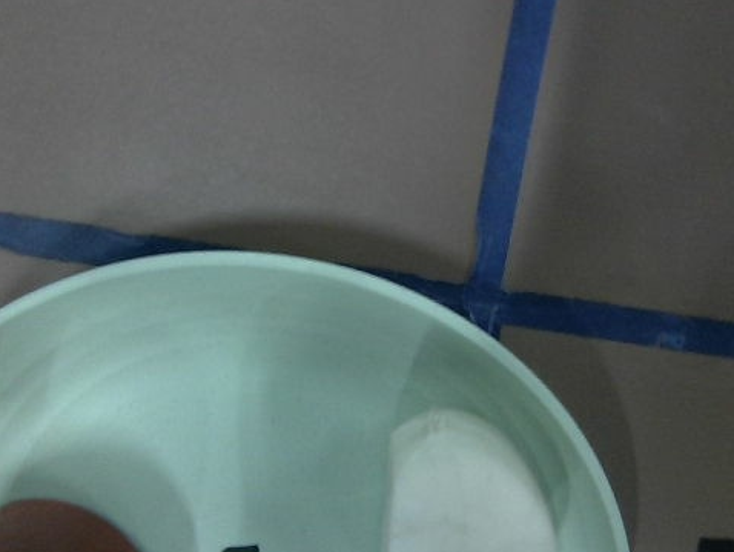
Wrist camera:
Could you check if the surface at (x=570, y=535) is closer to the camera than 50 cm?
yep
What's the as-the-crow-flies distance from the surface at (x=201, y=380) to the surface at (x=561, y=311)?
Close to 9.6 cm.
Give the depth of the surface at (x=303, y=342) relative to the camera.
The camera is 18.2 cm from the surface at (x=303, y=342).
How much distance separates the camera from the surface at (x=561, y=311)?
The camera is 18.5 cm from the surface at (x=561, y=311).
